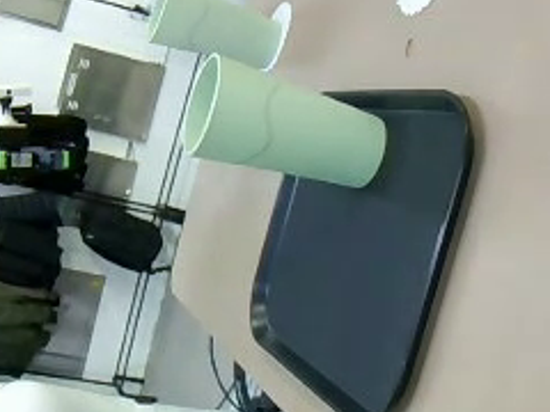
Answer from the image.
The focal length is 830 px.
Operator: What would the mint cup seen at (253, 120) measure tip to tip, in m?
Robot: 0.171 meters end to end.
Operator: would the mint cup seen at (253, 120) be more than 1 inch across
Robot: Yes.
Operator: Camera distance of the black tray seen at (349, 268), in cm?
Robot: I'd say 72.0 centimeters.
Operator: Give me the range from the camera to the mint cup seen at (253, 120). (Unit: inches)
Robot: Depth: 25.0 inches.
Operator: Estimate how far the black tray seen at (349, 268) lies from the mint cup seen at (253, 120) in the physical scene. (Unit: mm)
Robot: Straight line: 160 millimeters.
